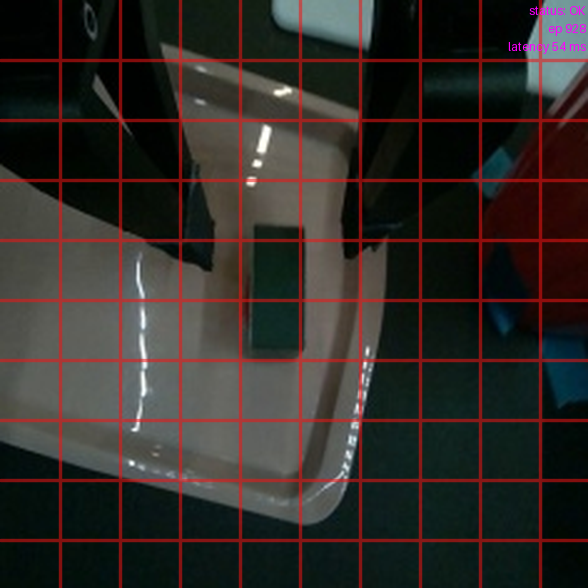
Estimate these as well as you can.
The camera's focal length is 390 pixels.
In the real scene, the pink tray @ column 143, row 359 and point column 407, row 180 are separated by 0.15 m, point to point.
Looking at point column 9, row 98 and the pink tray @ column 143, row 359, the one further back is the pink tray @ column 143, row 359.
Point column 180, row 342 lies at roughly 0.20 m from the camera.
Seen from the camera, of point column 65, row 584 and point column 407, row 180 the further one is point column 65, row 584.
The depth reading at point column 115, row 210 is 0.10 m.
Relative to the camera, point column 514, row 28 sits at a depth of 0.07 m.
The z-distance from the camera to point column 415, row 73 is 0.08 m.
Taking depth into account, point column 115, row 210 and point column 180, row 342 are 0.11 m apart.
